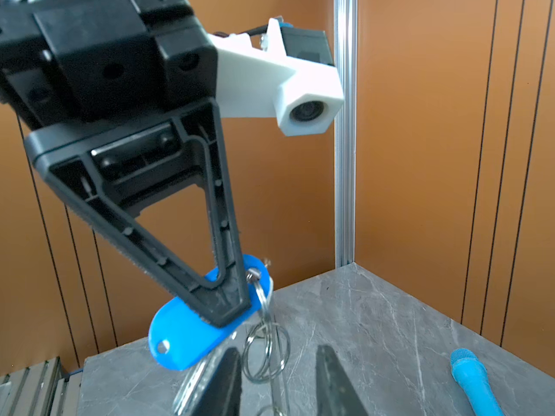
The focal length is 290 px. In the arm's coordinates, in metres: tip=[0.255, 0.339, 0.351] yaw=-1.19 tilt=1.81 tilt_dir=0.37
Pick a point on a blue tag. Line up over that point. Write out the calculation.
Blue tag: at (188, 338)
Going straight down, the gripper lands: below the picture
Error right in the picture ≈ -0.031 m
Error up in the picture ≈ 0.011 m
Picture right, in the arm's axes = (cos(yaw), sin(yaw)) = (cos(-1.19), sin(-1.19)) = (0.372, -0.928)
Picture up, in the arm's axes = (-sin(yaw), cos(yaw)) = (0.928, 0.372)
Move = error right × picture right + error up × picture up = -0.031 × (0.372, -0.928) + 0.011 × (0.928, 0.372) = (-0.001, 0.033) m
Goal = tip + move = (0.255, 0.339) + (-0.001, 0.033) = (0.254, 0.372) m
Distance to move = √((-0.001)² + 0.033²) = 0.033 m
Lined up to begin with (within 0.02 m)? 0.033 ≥ 0.02, so no
